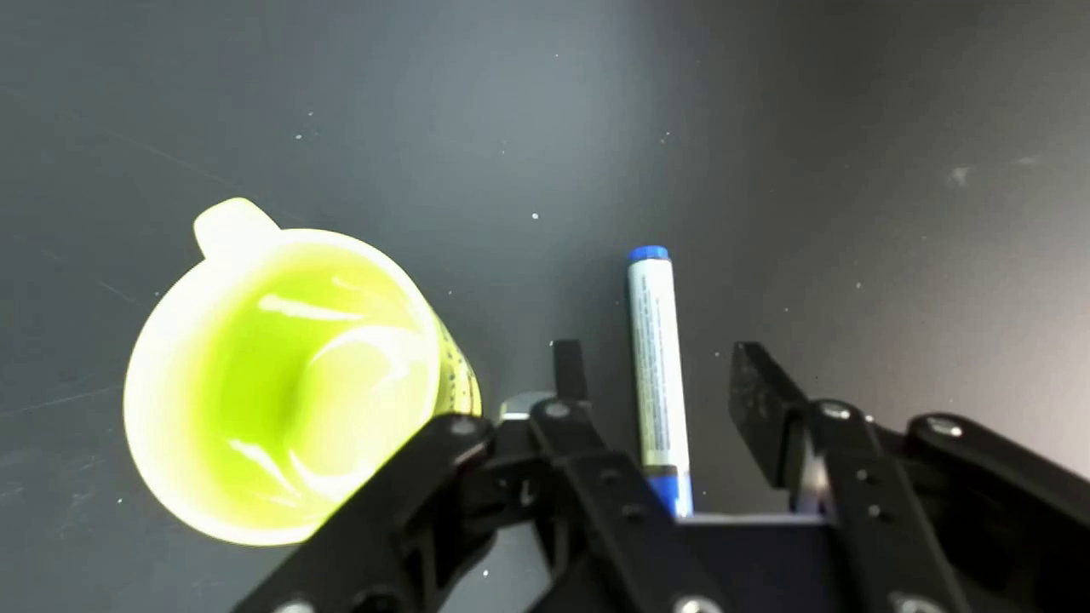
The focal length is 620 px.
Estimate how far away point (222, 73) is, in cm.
30.9
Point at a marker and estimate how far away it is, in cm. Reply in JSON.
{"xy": [660, 379], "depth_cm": 25.7}
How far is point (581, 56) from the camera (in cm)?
30.5
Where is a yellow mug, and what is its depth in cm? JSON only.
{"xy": [281, 384], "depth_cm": 24.9}
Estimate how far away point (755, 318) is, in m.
0.268
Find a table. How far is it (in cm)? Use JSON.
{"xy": [511, 111], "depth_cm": 29.8}
